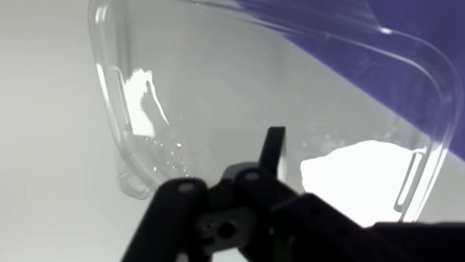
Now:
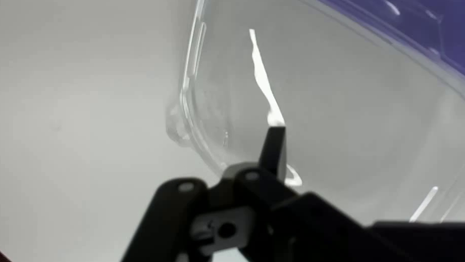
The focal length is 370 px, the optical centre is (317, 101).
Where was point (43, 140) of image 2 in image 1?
out of view
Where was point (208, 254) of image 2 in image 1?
on the gripper
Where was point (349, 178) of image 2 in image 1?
[202, 146]
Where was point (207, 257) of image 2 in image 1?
on the gripper
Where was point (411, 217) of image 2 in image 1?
hidden
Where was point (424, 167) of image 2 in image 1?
hidden
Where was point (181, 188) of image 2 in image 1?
on the gripper
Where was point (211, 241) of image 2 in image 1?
on the gripper
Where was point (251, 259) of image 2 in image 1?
on the gripper
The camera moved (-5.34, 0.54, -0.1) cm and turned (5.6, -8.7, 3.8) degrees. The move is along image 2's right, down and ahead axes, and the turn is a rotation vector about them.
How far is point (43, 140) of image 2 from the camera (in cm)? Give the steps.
Same point in image 1: out of view, so can't triangulate
Depth by eye ~ 34.3 cm
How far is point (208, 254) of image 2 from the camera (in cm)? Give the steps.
Same point in image 1: it moves with the camera, so can't triangulate
Depth by eye ~ 11.4 cm
